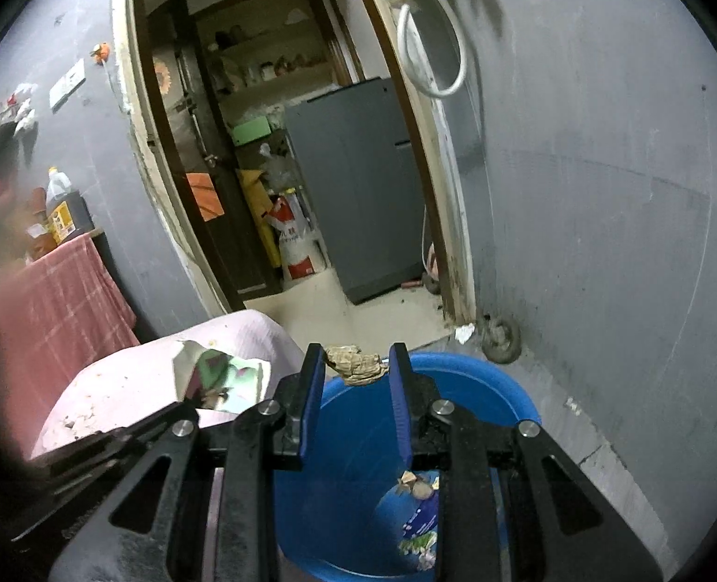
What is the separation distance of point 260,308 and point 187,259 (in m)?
0.86

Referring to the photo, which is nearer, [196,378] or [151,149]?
[196,378]

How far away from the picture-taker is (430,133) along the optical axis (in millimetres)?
623

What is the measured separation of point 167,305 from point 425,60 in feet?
3.09

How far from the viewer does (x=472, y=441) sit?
2.43 inches

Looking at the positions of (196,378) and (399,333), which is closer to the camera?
(196,378)

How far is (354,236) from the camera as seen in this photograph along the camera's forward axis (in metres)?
1.08

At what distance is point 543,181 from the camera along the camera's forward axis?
0.47m

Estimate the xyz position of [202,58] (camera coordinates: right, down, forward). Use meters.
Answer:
(-0.847, -1.263, 0.985)

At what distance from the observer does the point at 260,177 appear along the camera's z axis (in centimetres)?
146.4

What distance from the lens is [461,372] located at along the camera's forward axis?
0.29 meters

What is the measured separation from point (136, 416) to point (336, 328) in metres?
0.95

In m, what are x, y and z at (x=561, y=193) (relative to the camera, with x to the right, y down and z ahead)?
(0.397, -0.185, 0.429)

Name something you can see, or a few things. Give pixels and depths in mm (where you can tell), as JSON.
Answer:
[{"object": "grey wall", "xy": [592, 219], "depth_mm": 372}, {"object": "grey fridge", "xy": [359, 182], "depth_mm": 988}, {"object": "open doorway", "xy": [313, 173], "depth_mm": 938}, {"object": "blue packet", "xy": [418, 521]}, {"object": "blue bucket", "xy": [476, 386], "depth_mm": 279}, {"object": "crumpled brown paper wad", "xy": [357, 363], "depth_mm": 142}]

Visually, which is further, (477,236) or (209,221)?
(209,221)

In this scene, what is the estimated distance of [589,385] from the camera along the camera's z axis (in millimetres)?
478

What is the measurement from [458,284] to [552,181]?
45.2 cm

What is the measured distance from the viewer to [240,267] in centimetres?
147.3
